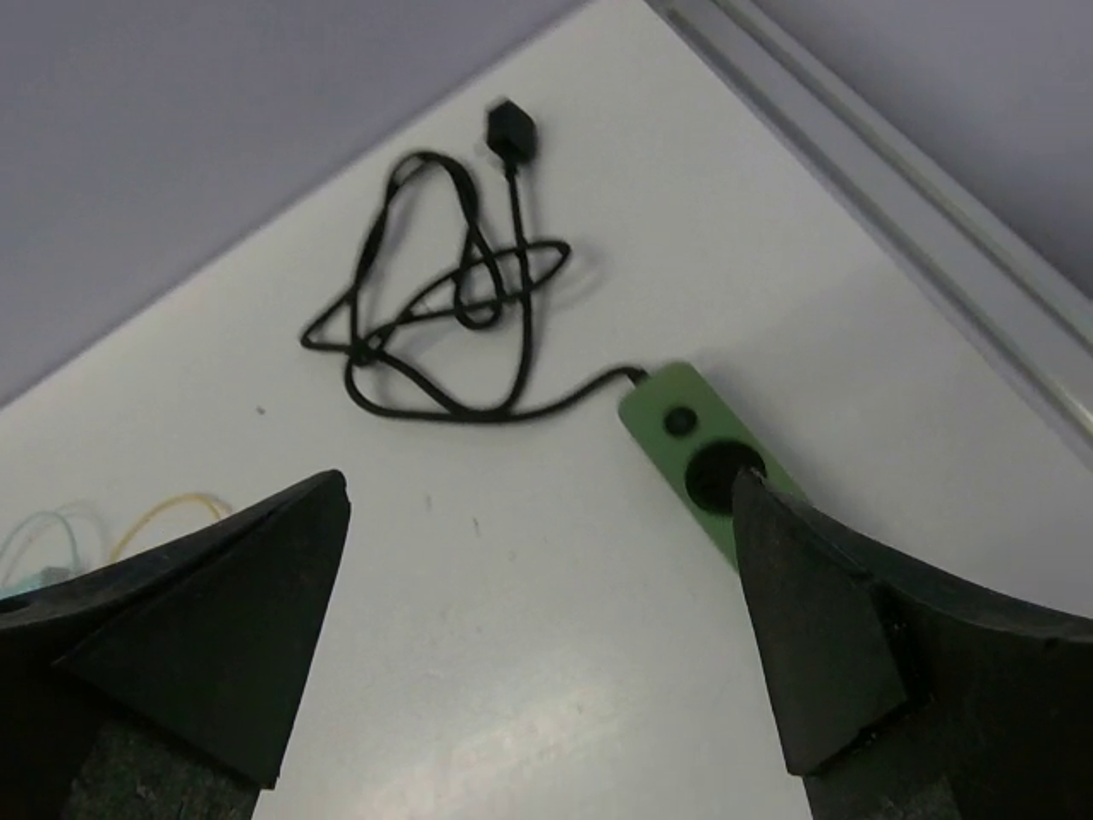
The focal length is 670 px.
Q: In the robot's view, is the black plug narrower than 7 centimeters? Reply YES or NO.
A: YES.
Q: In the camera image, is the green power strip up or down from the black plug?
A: Down.
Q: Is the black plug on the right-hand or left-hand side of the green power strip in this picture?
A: Left.
